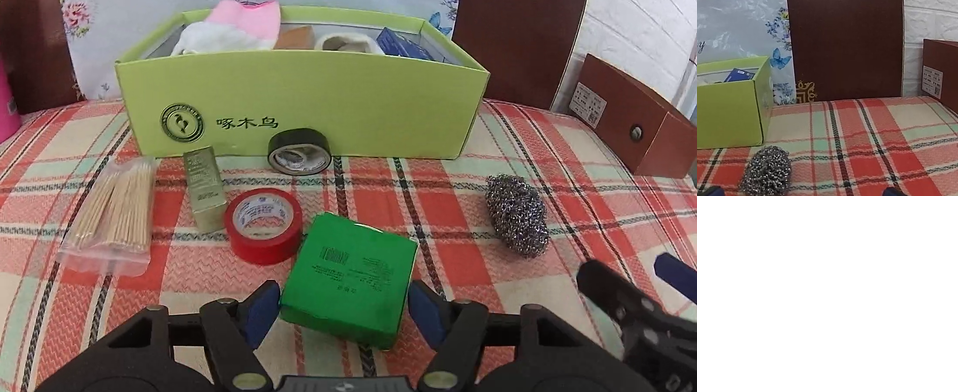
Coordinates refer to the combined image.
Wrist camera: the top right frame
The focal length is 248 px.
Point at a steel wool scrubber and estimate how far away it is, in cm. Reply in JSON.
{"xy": [767, 176], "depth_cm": 22.2}
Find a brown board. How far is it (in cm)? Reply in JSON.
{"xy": [846, 35], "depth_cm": 41.7}
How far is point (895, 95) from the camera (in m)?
0.463
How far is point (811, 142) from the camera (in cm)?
32.1
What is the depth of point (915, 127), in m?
0.328
